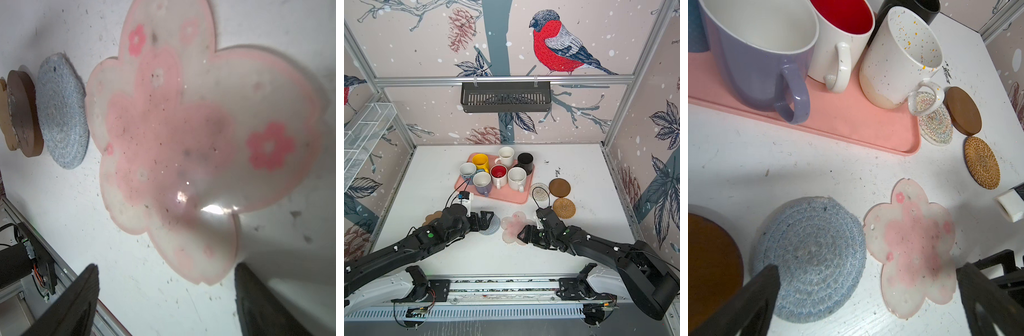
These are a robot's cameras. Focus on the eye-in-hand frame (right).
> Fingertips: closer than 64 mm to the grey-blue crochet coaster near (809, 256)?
no
